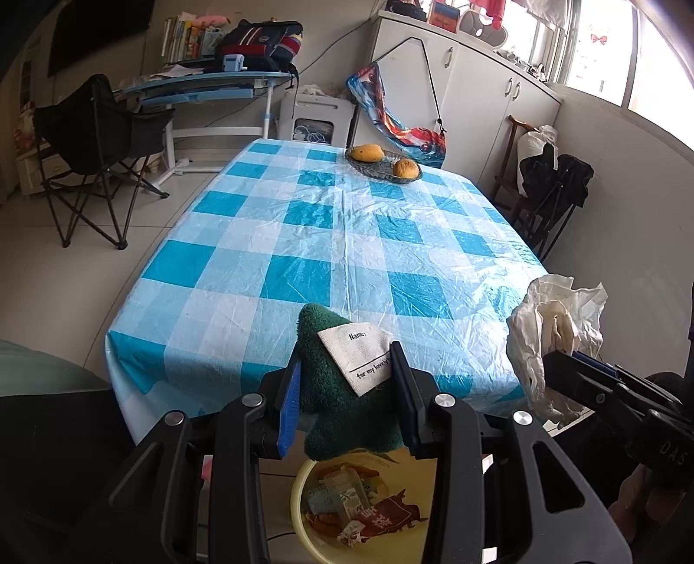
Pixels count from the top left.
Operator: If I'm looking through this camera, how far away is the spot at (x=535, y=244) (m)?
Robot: 1.168 m
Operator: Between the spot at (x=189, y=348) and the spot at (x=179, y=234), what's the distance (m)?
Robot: 0.136 m
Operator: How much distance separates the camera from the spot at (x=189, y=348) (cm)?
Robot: 15.1 cm
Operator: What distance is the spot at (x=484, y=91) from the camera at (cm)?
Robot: 100.7 cm
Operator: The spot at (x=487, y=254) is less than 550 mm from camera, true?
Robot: yes
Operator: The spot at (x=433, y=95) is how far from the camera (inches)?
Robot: 41.1 in
